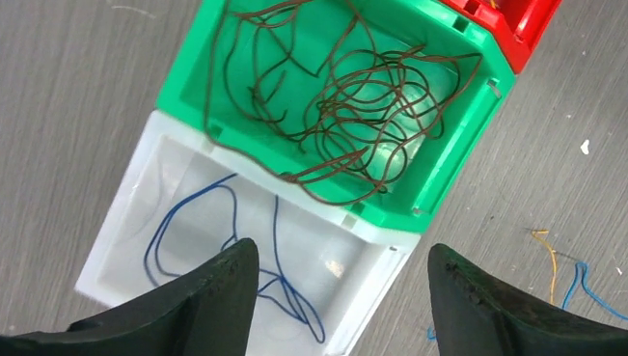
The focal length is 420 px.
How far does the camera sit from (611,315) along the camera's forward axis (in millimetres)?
317

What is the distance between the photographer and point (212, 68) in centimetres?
24.5

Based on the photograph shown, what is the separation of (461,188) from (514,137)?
0.054m

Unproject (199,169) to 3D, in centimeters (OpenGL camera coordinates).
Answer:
(-8.3, 0.6, -31.2)

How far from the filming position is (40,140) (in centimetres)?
32.2

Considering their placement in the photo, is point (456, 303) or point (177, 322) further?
point (456, 303)

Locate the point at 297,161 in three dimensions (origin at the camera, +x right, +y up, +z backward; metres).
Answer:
(-0.009, 0.009, -0.240)

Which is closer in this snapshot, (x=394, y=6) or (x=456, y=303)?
(x=456, y=303)

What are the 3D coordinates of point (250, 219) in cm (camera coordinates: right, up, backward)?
(-4.7, -3.2, -31.8)

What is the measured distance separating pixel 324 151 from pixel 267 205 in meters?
0.059

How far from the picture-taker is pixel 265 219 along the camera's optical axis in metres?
0.318

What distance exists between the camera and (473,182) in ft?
1.008

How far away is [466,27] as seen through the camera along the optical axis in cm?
21.6

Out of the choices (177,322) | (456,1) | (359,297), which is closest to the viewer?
(177,322)

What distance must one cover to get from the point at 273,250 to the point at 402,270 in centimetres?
10.2

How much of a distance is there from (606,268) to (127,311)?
35.6 cm

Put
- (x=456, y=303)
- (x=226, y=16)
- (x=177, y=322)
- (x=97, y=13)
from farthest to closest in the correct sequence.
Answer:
(x=97, y=13), (x=226, y=16), (x=456, y=303), (x=177, y=322)

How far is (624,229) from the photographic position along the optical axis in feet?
1.001

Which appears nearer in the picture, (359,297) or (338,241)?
(359,297)

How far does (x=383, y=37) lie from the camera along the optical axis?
28.7 centimetres

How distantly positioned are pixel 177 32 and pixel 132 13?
0.032m

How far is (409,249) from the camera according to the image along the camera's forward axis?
281 mm

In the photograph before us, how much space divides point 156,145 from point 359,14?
147mm
